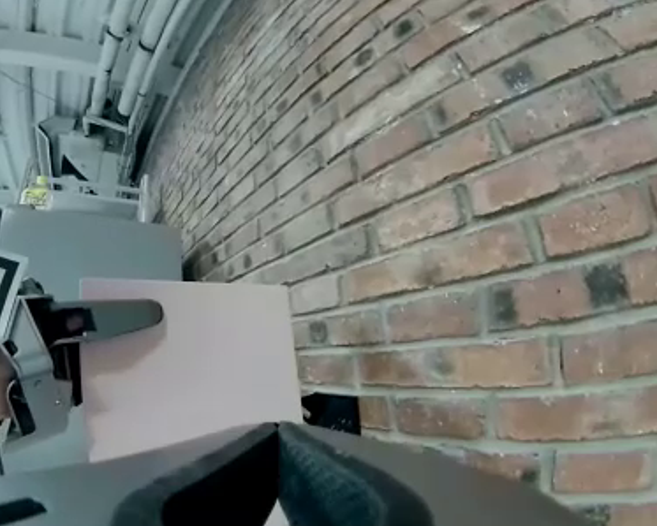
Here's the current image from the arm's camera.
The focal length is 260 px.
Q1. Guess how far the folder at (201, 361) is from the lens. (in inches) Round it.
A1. 9 in

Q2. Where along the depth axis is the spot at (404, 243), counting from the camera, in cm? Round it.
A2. 34 cm

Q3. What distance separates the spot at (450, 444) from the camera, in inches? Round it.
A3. 10 in

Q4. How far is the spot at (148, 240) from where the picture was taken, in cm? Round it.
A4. 62 cm

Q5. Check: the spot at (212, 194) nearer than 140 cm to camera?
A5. Yes

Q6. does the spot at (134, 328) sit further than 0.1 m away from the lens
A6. Yes

